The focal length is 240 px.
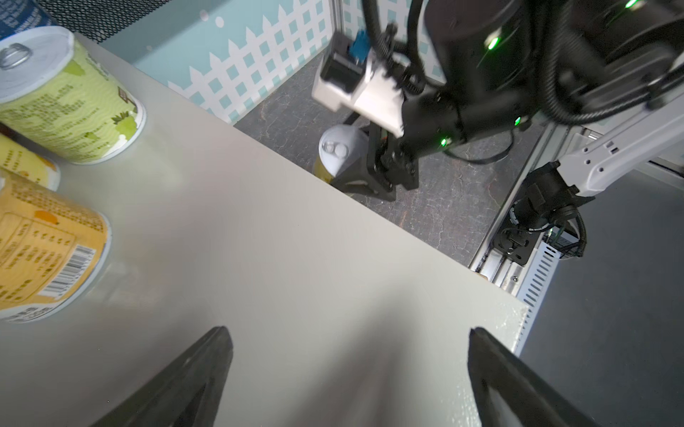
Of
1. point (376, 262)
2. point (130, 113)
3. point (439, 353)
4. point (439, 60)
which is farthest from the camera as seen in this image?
point (130, 113)

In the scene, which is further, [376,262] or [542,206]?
[542,206]

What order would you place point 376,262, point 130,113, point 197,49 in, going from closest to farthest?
point 376,262 → point 130,113 → point 197,49

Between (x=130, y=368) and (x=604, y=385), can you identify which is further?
(x=604, y=385)

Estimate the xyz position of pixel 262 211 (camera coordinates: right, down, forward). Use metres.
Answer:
(-0.060, 0.004, 0.169)

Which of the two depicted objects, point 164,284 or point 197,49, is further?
point 197,49

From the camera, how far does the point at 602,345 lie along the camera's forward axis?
40.9cm

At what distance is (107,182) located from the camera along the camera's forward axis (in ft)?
0.627

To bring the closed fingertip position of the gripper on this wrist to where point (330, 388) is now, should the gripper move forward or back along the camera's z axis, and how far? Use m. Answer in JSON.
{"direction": "forward", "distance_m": 0.029}

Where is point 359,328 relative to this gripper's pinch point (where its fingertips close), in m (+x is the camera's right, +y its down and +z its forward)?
(0.008, 0.013, 0.039)

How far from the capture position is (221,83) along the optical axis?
25.74 inches

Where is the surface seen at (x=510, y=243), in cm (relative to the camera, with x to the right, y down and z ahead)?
(33.2, 7.2, 48.4)

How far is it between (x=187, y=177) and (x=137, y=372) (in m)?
0.121

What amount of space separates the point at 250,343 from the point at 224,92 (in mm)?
717

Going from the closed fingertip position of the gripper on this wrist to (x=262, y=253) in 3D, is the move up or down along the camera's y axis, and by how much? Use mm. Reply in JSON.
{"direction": "up", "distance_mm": 22}

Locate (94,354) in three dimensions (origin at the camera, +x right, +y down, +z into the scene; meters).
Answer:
(-0.145, 0.080, 0.137)

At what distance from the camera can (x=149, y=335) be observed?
0.458ft

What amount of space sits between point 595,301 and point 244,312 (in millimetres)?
606

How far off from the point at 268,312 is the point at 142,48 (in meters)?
0.636

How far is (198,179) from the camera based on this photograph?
0.186 meters

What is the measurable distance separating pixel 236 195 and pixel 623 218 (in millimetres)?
737

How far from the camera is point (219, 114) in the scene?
0.693 metres

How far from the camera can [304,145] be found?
0.650m

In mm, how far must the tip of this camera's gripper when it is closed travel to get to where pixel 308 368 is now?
49

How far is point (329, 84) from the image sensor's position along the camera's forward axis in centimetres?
20.2

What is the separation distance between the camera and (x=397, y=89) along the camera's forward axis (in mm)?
229

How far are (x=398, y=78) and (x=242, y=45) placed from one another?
617 mm
